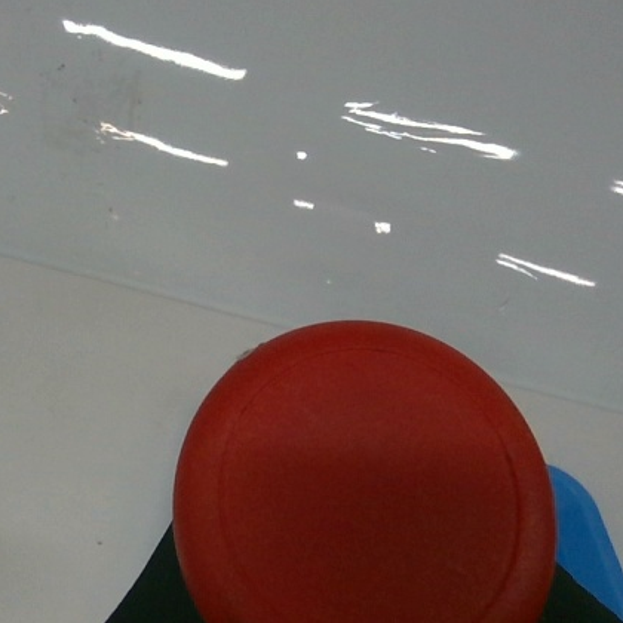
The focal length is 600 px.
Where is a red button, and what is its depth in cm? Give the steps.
Pixel: (365, 509)
Edge pixels: (175, 491), (551, 491)
Span in pixels = 551 − 175 = 376 px
Physical span ≈ 4.0 cm
Depth = focal length × physical span ÷ span in pixels = 600 × 4.0 ÷ 376 = 6.4 cm
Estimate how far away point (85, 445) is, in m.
0.383
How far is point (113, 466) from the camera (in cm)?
37.7
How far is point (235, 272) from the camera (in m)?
0.517
